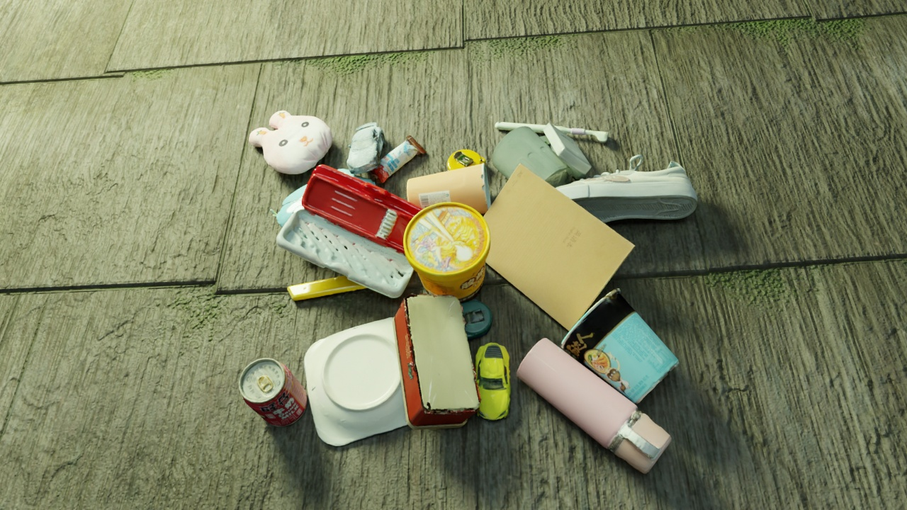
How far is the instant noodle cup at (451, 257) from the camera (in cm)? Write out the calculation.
Endpoints: (460, 203), (460, 300)
Real size ≈ 13.8 cm
Size in the image = 300 − 203 = 97 px
Focal length ≈ 650 px
Distance = focal length × real size ÷ size in the image = 650 × 13.8 ÷ 97 = 92.5 cm
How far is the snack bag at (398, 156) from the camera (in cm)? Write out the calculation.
Endpoints: (373, 177), (419, 143)
Real size ≈ 9.5 cm
Size in the image = √((419 − 373)² + (177 − 143)²) = 57 px
Distance = focal length × real size ÷ size in the image = 650 × 9.5 ÷ 57 = 108.3 cm
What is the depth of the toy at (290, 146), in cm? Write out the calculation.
Endpoints: (267, 164), (319, 118)
Real size ≈ 11.8 cm
Size in the image = √((319 − 267)² + (164 − 118)²) = 69 px
Distance = focal length × real size ÷ size in the image = 650 × 11.8 ÷ 69 = 111.2 cm
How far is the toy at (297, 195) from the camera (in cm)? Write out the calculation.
Endpoints: (276, 220), (368, 178)
Real size ≈ 16.1 cm
Size in the image = √((368 − 276)² + (220 − 178)²) = 101 px
Distance = focal length × real size ÷ size in the image = 650 × 16.1 ÷ 101 = 103.6 cm
